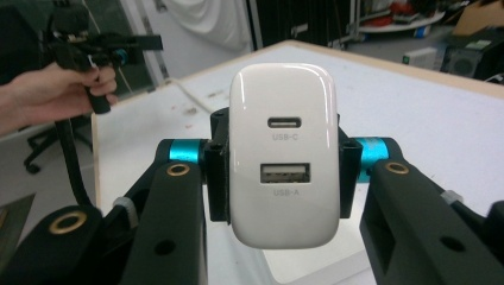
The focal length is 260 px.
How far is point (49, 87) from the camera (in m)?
0.322
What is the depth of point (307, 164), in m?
0.081
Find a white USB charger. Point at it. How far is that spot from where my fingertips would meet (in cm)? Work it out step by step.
Where the fingertips would meet: at (272, 157), depth: about 11.2 cm
White USB charger: at (283, 154), depth: about 8.1 cm
Forward = object depth - fingertip depth = 8.1 - 11.2 = -3.1 cm
Right of the fingertips: about 0.1 cm
Down from the fingertips: about -0.3 cm
Total distance = sqrt(forward^2 + right^2 + down^2) = sqrt((-3.1)^2 + 0.1^2 + (-0.3)^2) = 3.1 cm
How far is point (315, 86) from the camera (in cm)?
8.2
